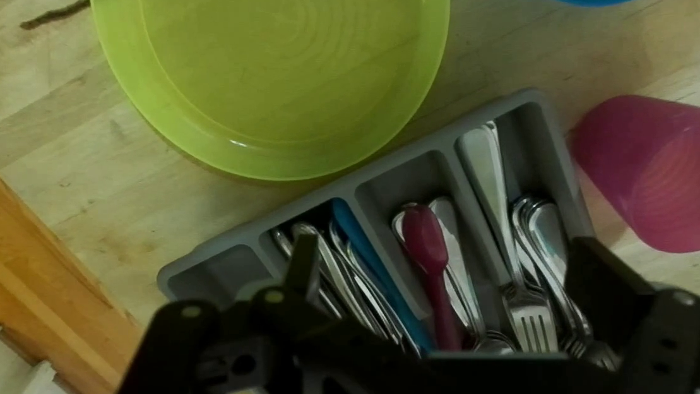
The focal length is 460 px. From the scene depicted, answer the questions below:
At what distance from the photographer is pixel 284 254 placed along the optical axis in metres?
0.297

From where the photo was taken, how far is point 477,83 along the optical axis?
0.942 ft

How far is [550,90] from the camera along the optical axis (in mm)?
291

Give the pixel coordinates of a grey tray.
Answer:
(407,167)

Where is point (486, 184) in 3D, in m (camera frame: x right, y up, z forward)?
(0.084, 0.008, 0.285)

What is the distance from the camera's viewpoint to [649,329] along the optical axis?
9.5 cm

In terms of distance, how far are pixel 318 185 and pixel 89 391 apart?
1.872m

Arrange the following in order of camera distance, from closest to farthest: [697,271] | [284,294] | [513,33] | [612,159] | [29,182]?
[284,294]
[612,159]
[513,33]
[29,182]
[697,271]

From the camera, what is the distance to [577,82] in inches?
11.39

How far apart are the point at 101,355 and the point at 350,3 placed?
1.797 meters

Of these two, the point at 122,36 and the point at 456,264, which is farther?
the point at 456,264

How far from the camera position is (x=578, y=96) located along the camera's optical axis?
0.961 feet

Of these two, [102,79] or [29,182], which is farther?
[29,182]

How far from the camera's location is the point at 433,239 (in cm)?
30.4

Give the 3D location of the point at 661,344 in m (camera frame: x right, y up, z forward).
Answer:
(0.061, -0.029, 0.090)

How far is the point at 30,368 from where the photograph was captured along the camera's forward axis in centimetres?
166.8

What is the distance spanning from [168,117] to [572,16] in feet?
0.804

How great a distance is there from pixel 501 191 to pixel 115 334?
5.550 ft

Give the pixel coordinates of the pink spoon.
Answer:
(429, 249)
